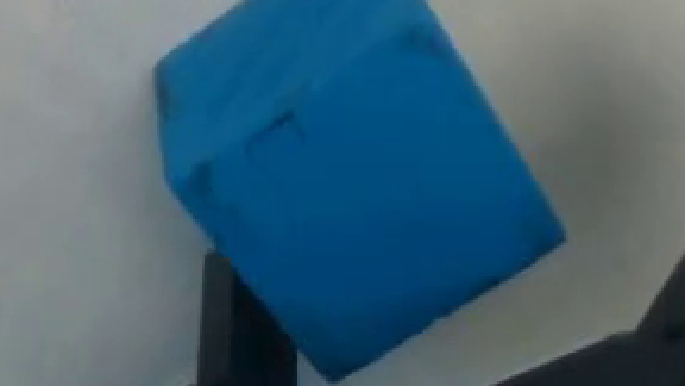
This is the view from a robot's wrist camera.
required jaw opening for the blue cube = 0.047 m
